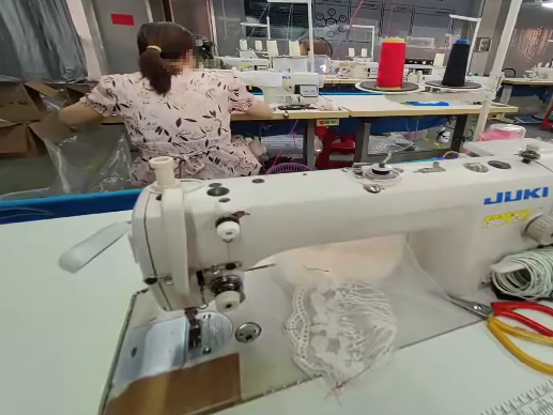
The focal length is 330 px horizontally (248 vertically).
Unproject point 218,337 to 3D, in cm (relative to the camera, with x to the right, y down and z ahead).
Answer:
(-5.1, 16.8, 41.6)

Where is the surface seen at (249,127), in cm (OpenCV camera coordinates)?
(-14.0, -53.3, 168.9)

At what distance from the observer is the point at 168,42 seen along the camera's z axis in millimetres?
1047

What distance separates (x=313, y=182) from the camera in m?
0.30

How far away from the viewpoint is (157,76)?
1.02 metres

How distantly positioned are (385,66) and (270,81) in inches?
43.25

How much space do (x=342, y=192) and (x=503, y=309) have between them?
29.9 centimetres

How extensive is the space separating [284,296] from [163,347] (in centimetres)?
12.5

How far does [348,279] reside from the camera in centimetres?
45.0

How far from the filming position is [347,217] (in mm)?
284

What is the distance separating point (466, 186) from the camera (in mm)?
302

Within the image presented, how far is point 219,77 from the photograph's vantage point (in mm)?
1073

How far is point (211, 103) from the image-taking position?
107.4 centimetres

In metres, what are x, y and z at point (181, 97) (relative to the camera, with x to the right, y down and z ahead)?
(-0.287, -0.446, 1.035)

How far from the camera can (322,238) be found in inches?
11.82

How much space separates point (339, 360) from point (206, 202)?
0.24 metres
